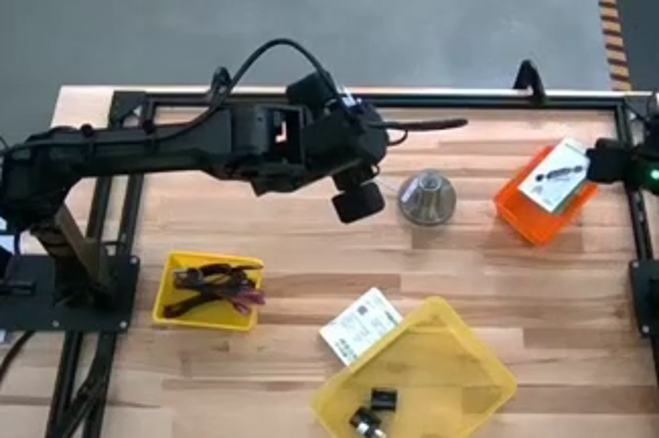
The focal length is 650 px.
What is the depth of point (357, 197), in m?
0.795
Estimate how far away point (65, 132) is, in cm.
64.0
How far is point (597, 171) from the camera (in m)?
0.879
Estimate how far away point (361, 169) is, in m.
0.808
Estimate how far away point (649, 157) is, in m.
0.896
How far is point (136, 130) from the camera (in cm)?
64.7
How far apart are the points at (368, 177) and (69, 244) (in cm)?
38.1
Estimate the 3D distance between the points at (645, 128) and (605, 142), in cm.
6.2
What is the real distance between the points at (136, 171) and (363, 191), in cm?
26.7
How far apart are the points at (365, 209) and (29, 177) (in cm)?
37.3
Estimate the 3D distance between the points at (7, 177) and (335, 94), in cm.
37.2
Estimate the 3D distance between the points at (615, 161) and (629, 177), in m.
0.051
